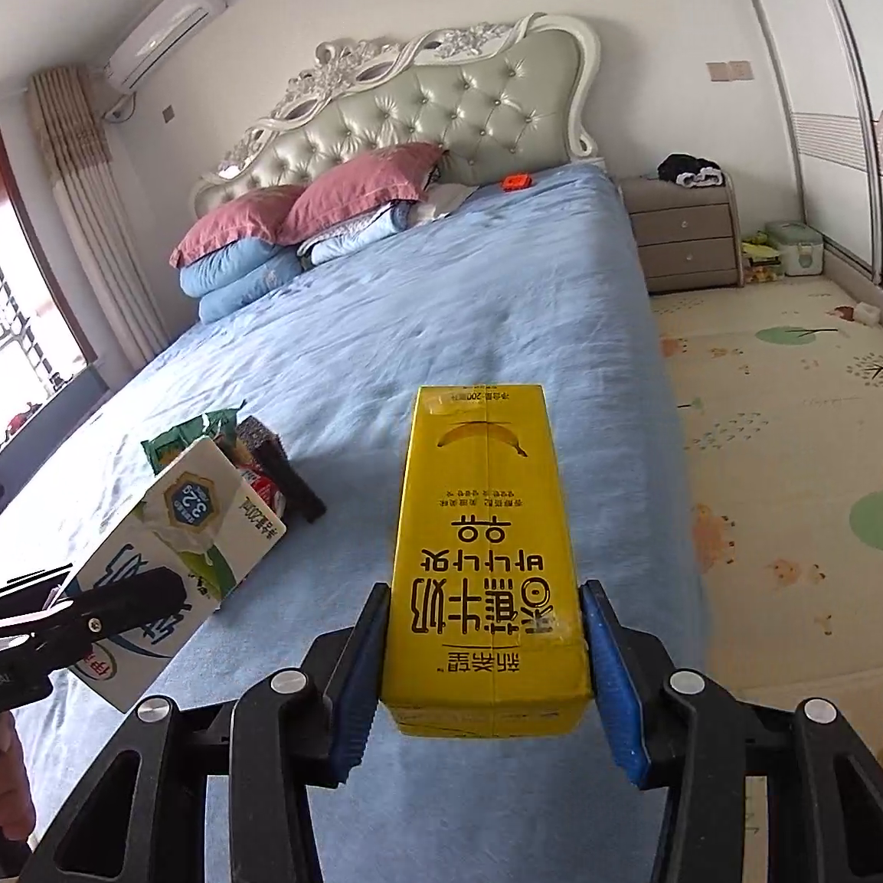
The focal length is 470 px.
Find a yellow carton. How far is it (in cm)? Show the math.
Position in the image: (485, 544)
Opposite edges: (394, 561), (573, 561)
Span in pixels = 573 - 394 = 179 px
Physical span ≈ 4.6 cm
Distance from the camera = focal length * physical span / span in pixels = 470 * 4.6 / 179 = 12.1 cm
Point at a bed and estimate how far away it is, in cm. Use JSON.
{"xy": [409, 330], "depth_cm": 54.8}
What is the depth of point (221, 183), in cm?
183.0
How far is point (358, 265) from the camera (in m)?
1.174
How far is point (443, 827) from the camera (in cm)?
13.3
